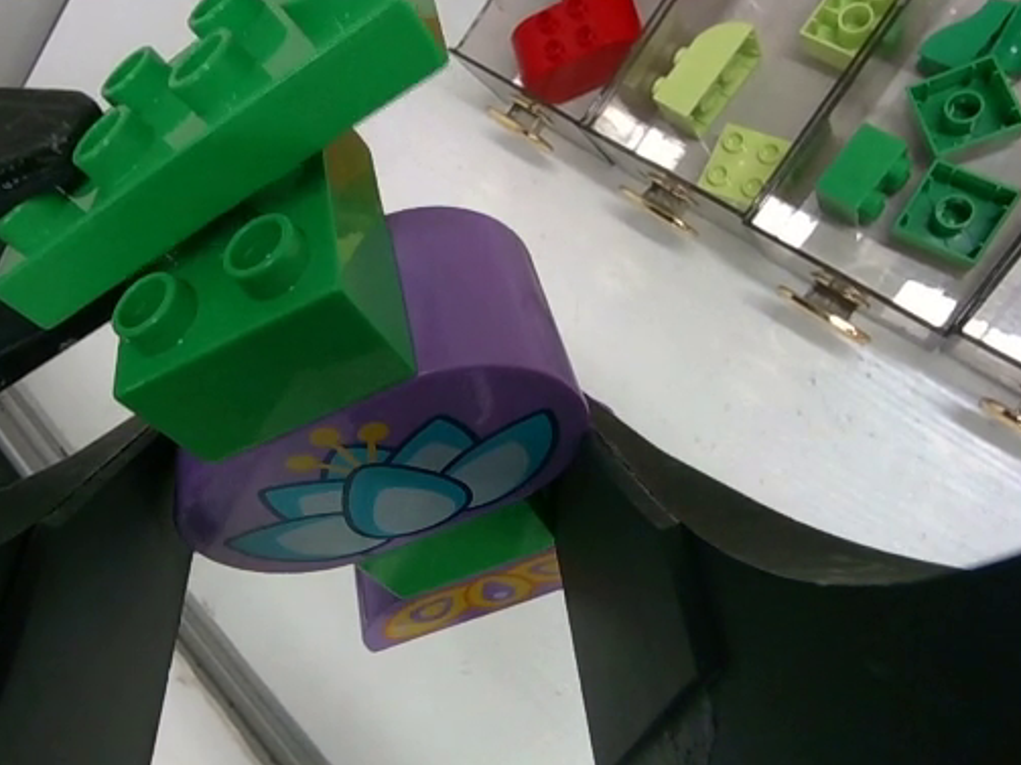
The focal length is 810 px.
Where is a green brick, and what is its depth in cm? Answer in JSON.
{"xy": [955, 214], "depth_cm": 31.7}
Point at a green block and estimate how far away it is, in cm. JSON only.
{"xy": [291, 61], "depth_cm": 8.8}
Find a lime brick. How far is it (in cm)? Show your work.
Pixel: (711, 70)
Opposite edges: (679, 51), (736, 93)
Apparent span = sqrt((736 - 679)**2 + (93 - 51)**2) = 71 px
Actual span ~ 3.3 cm
Distance = focal length * actual span / apparent span = 810 * 3.3 / 71 = 37.6 cm
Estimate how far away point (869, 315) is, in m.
0.320
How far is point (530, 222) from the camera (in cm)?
42.0
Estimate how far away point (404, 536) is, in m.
0.133
